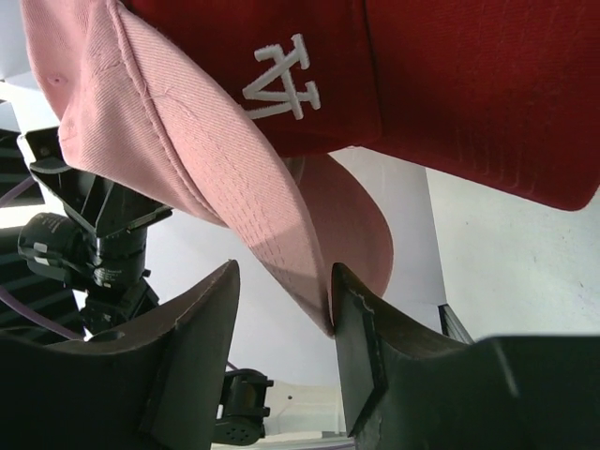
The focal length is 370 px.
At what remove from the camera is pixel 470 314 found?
1.954 feet

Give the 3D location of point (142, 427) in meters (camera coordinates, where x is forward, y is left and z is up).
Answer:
(0.067, 0.029, -0.037)

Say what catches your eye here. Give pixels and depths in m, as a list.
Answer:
- red cap (469,84): 0.102 m

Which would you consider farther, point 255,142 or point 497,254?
point 497,254

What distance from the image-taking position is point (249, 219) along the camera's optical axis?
0.127m

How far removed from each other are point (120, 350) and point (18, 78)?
3.751ft

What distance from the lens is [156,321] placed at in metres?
0.087

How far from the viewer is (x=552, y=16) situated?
0.075 m

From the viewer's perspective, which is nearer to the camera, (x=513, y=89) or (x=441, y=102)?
(x=513, y=89)

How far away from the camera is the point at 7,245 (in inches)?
74.91

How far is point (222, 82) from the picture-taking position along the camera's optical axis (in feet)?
0.419

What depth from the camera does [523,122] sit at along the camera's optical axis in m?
0.099

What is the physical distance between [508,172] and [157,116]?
0.117 m

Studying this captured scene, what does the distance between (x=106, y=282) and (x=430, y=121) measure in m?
0.395

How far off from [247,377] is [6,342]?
0.580m

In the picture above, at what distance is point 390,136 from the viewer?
0.502 ft

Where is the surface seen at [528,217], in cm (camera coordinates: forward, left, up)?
(31.4, -19.6, 1.2)

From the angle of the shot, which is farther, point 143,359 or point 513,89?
point 513,89
